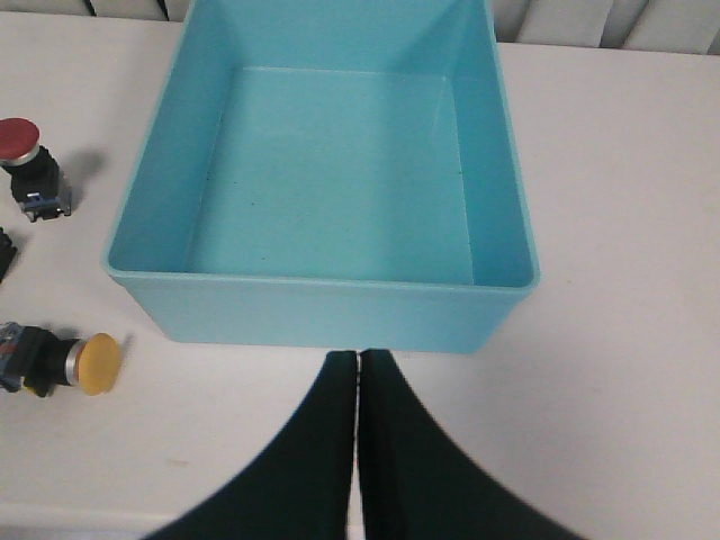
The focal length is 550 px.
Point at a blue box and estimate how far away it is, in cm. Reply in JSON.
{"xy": [323, 197], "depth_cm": 45.1}
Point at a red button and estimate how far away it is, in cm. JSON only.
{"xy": [18, 132], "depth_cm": 38.8}
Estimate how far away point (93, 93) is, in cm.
51.2
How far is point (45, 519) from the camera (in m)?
0.322
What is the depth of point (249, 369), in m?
0.375
